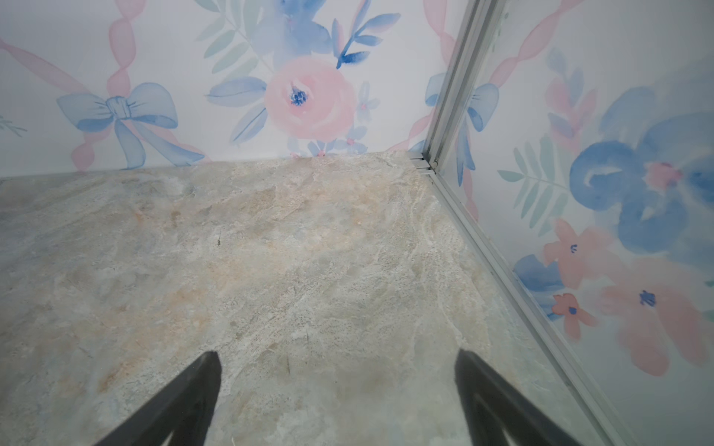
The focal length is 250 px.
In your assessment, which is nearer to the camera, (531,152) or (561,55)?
(561,55)

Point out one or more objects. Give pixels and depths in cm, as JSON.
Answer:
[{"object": "flowery wall", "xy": [618, 193], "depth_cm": 23.3}]

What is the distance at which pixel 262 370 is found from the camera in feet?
0.710

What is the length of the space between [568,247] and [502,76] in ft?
0.737

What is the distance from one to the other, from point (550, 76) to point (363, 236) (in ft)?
0.894

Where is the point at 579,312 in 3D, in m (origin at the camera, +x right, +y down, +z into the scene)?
(0.267, 0.092, 0.275)

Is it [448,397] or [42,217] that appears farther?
[42,217]

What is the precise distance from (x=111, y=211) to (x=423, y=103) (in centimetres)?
49.2

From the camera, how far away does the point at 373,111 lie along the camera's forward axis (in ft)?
1.403

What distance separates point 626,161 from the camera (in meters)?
0.225

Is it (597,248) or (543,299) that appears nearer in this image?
(597,248)

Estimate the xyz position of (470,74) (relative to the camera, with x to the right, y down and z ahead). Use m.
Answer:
(0.205, -0.215, 0.384)

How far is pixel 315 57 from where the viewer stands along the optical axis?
0.359 metres

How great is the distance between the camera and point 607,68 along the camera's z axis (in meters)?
0.232

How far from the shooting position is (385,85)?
40.2cm

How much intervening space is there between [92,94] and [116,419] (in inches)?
14.84

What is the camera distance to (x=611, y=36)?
0.227 meters

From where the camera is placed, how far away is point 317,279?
27.7 centimetres
